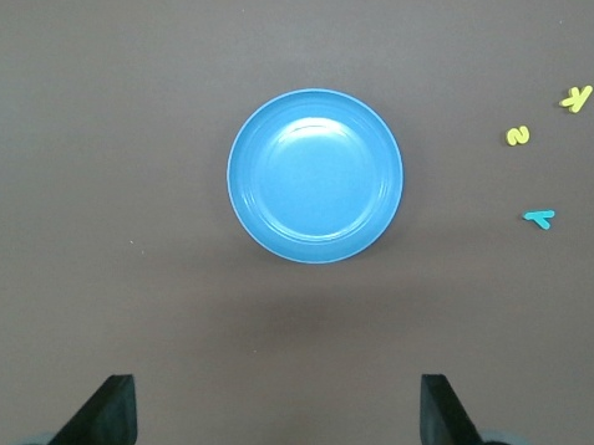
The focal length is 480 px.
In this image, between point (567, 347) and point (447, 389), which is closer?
point (447, 389)

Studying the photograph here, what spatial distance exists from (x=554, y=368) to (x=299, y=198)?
37.8 centimetres

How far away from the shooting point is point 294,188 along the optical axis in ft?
1.843

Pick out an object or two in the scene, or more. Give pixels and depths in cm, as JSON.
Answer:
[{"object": "blue plate", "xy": [315, 177], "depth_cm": 55.9}]

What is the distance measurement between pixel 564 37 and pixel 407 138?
20.7 cm

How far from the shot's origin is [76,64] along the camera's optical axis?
0.556 meters

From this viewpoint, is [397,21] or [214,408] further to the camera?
[214,408]

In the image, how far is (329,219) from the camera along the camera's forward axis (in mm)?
565

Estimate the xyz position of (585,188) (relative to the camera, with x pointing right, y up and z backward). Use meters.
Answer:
(0.337, 0.040, -0.549)

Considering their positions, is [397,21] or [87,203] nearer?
[397,21]

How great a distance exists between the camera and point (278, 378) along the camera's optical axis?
23.99 inches

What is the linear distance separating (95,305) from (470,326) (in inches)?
18.13

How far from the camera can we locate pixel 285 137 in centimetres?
55.2

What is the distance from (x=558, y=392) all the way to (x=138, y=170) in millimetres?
579

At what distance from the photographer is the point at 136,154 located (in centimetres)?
57.1

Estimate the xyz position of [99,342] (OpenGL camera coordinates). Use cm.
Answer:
(-24.7, -15.0, -61.3)

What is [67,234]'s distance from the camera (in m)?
0.592

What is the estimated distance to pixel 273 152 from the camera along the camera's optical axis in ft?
1.823
